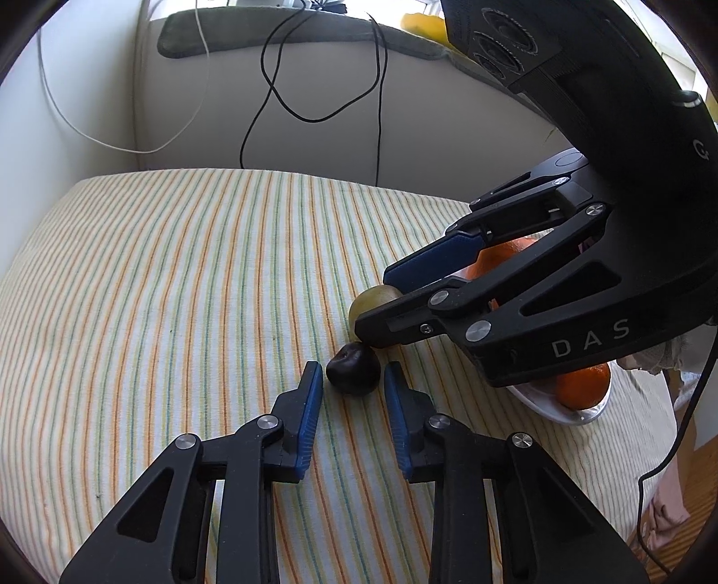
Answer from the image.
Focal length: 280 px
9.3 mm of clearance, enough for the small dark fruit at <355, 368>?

No

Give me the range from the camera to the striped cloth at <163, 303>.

125 mm

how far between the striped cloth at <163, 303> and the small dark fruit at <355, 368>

109 mm

